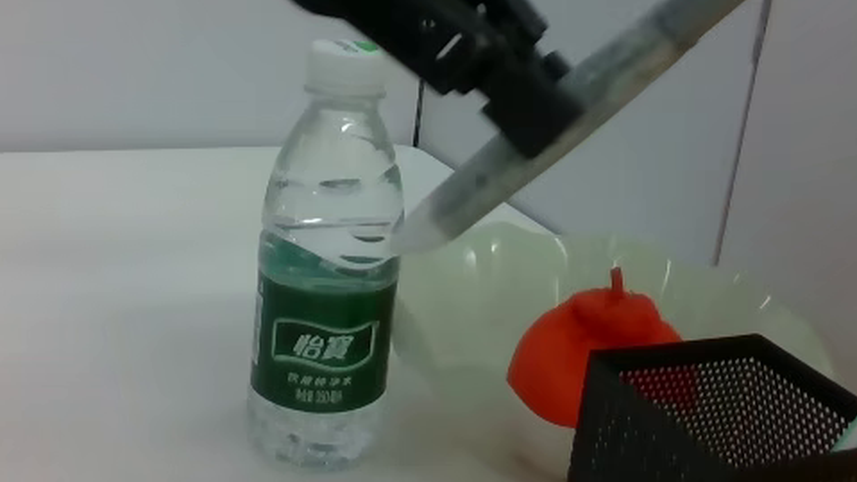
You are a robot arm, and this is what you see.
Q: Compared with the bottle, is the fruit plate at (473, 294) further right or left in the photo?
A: right
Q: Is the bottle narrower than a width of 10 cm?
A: yes
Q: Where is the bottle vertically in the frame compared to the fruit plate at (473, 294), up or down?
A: up
